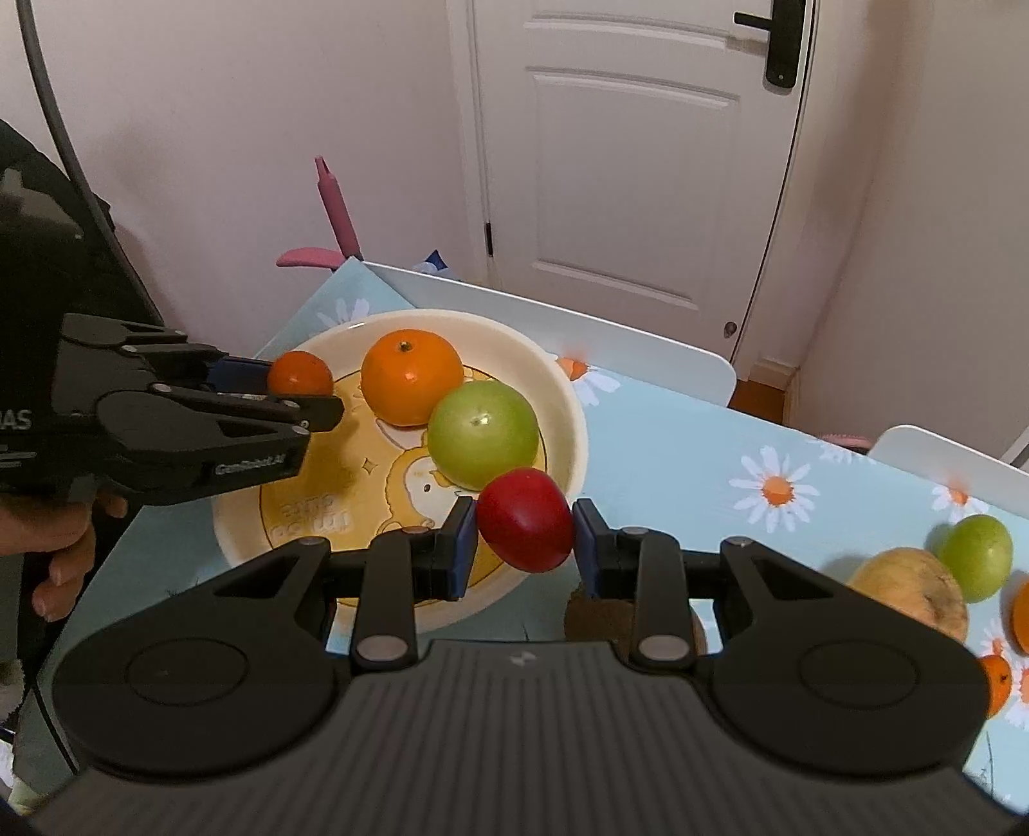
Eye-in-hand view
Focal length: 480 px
**Question:** width of the red fruit located at (523, 515)?
**Answer:** 25 millimetres.

**Question:** The green apple located at (483, 431) or the red fruit located at (523, 515): which one is farther away from the camera?
**Answer:** The green apple.

**Question:** Is the plate or is the red tomato located at (298, 373) the farther one from the camera?
**Answer:** The plate.

